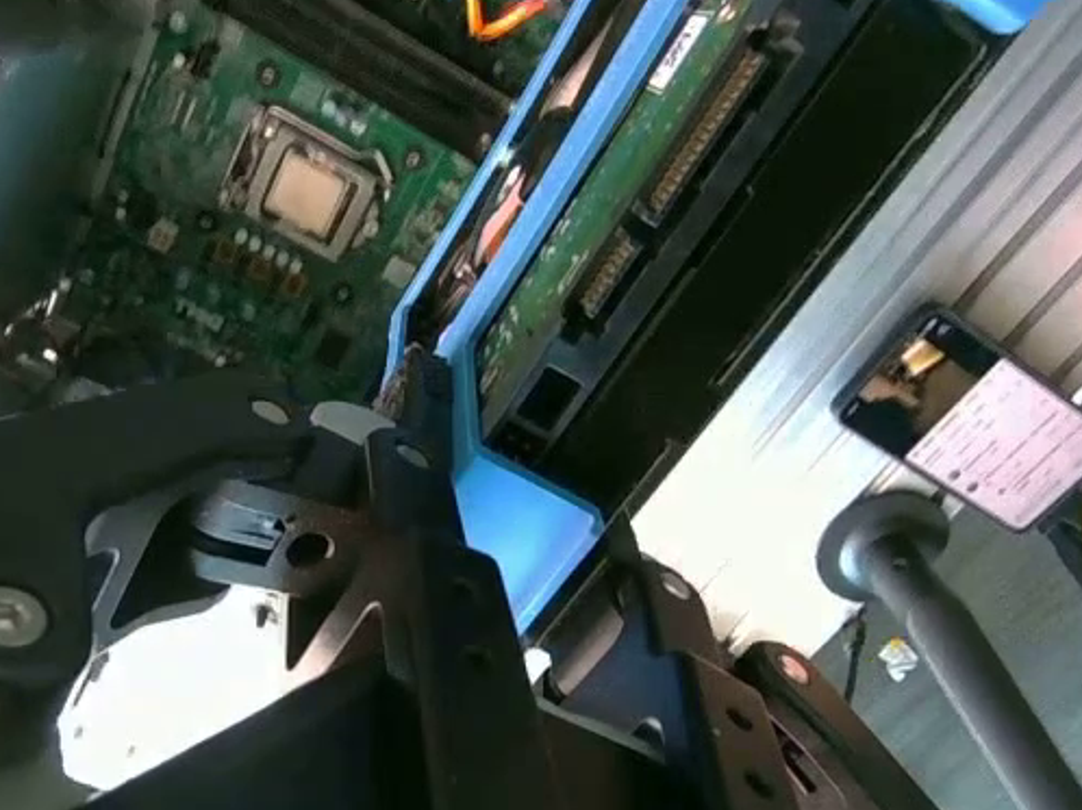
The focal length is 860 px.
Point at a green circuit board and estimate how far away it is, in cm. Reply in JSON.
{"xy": [268, 213], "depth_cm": 41.4}
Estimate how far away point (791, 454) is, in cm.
50.3
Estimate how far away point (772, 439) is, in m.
0.498
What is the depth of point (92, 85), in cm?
36.0
